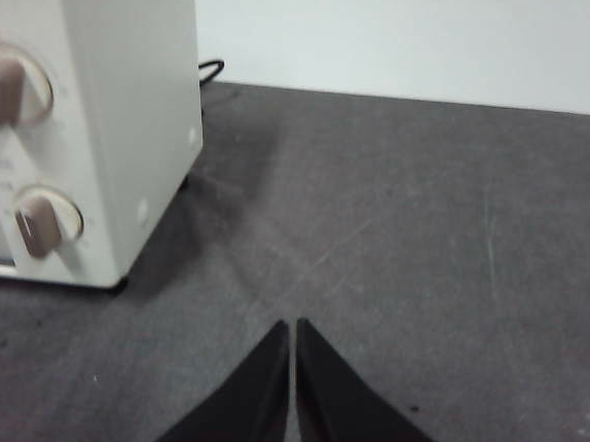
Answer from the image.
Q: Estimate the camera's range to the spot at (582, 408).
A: 26.9 centimeters
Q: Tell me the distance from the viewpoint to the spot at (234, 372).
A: 9.2 centimeters
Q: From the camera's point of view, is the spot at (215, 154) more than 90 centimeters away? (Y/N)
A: N
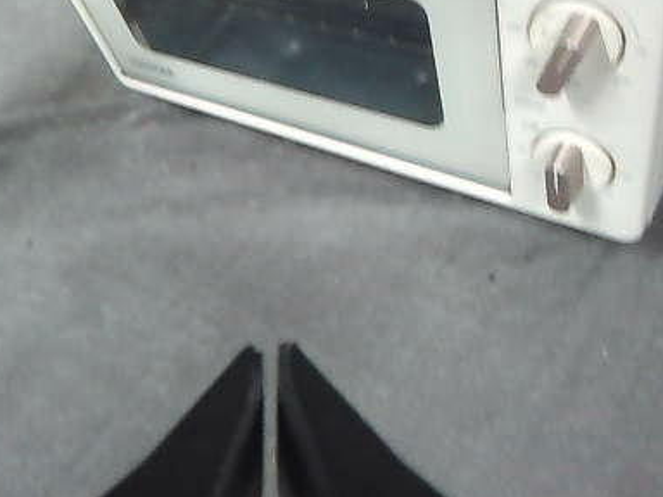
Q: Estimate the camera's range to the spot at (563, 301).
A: 41.7 centimeters
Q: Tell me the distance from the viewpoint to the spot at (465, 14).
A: 33.0 centimeters
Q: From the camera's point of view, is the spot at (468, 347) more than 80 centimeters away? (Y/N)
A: N
